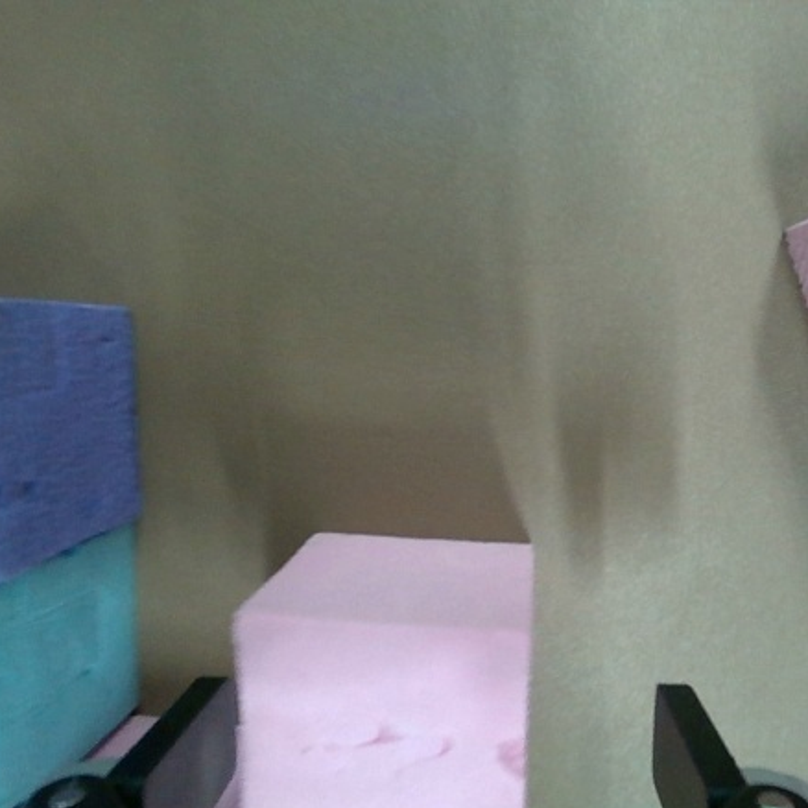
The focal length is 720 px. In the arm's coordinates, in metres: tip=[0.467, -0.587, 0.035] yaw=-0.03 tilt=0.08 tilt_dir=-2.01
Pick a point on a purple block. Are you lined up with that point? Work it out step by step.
Purple block: pixel (15, 414)
Going straight down, the gripper lands at: (446, 721)
Offset right in the picture: about -0.090 m
Offset up in the picture: about 0.072 m
Picture right, in the arm's axes = (cos(yaw), sin(yaw)) = (cos(-0.03), sin(-0.03)) = (1.000, -0.030)
Picture up, in the arm's axes = (-sin(yaw), cos(yaw)) = (0.030, 1.000)
Move = offset right * picture right + offset up * picture up = -0.090 * (1.000, -0.030) + 0.072 * (0.030, 1.000) = (-0.088, 0.075) m
Goal = tip + move = (0.467, -0.587) + (-0.088, 0.075) = (0.379, -0.512) m
Length of the move = sqrt((-0.088)^2 + 0.075^2) = 0.116 m
Lined up (within 0.02 m)? 0.116 >= 0.02, so no
